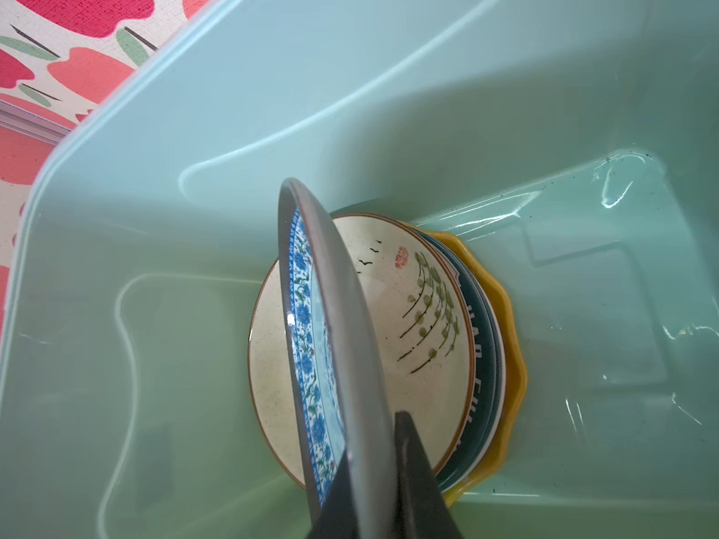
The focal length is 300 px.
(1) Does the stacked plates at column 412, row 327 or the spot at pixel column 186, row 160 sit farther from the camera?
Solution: the stacked plates at column 412, row 327
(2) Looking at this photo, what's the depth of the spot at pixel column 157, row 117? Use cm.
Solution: approximately 14.2 cm
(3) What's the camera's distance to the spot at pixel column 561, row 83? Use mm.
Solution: approximately 135 mm
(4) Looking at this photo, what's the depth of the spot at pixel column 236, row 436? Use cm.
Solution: approximately 23.5 cm
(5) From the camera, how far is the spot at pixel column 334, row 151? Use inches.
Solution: approximately 6.7 in
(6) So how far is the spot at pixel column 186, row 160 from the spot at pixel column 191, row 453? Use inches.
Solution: approximately 6.8 in
